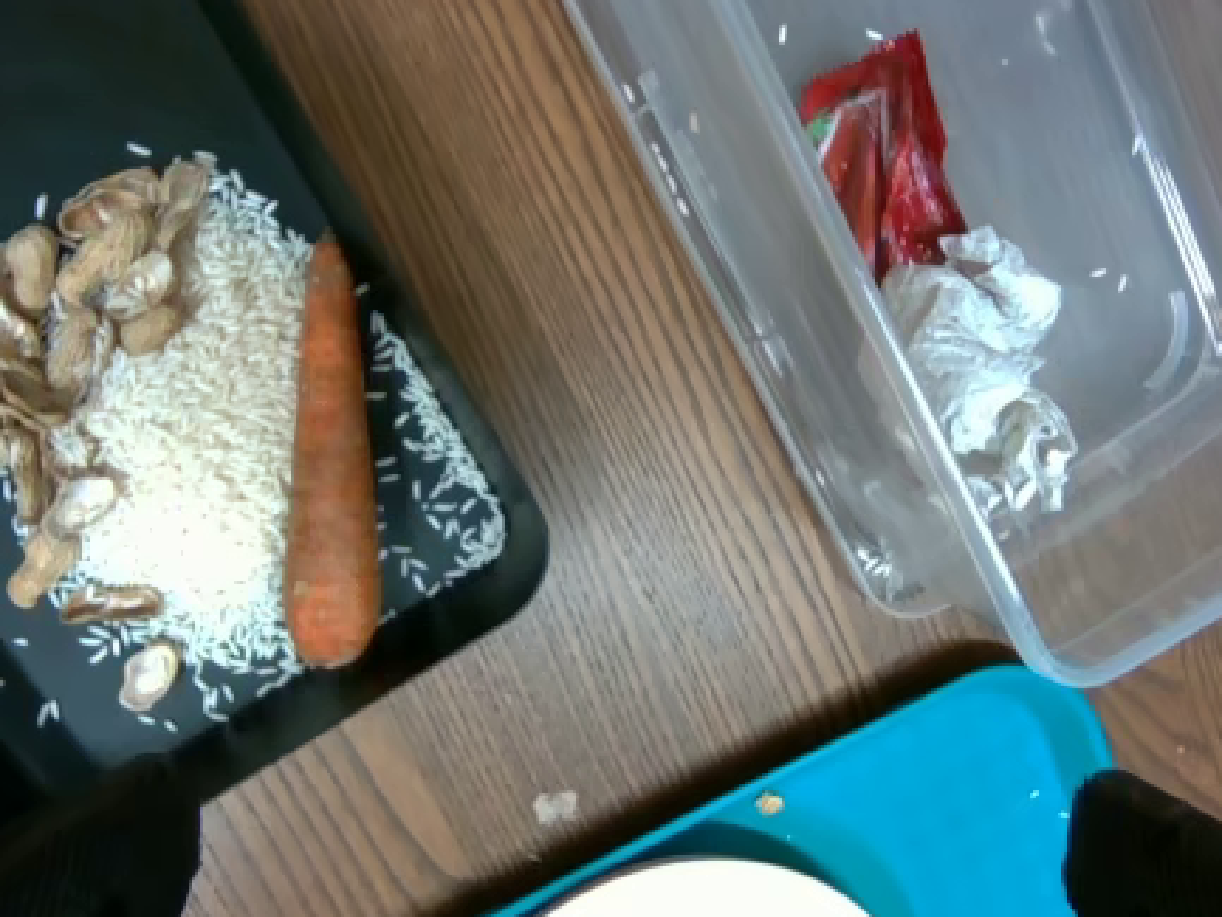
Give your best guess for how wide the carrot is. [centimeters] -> Approx. 2.1 cm.
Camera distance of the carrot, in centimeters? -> Approx. 26.5 cm.
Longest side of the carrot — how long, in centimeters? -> Approx. 12.4 cm.
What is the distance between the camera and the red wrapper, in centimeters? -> Approx. 29.0 cm.
